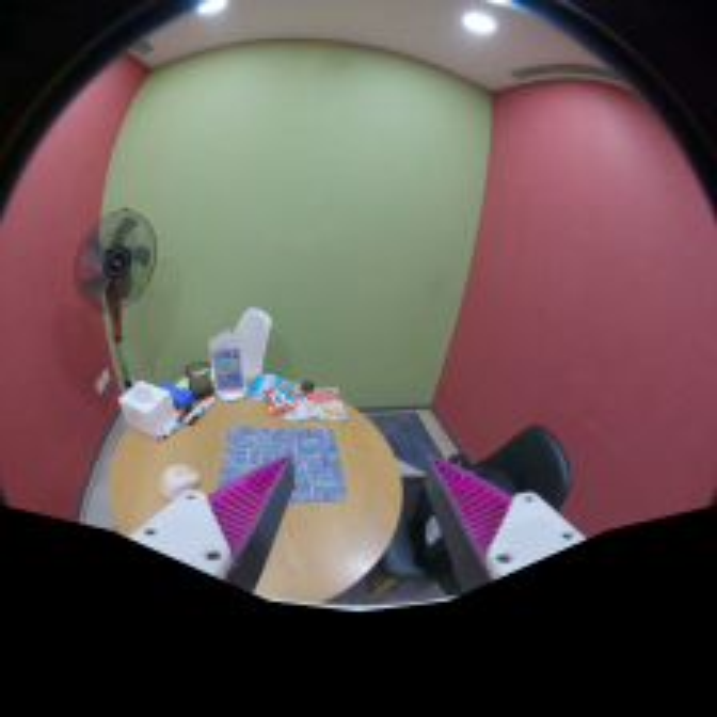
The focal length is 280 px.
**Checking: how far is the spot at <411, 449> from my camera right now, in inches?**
70.9 inches.

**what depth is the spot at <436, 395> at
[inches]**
83.6 inches.

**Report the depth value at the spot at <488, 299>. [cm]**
156.2 centimeters.

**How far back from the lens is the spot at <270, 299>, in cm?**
151.3 centimeters.

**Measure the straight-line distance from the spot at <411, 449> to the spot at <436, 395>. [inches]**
20.7 inches.

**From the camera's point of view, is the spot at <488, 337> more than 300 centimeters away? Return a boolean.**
False

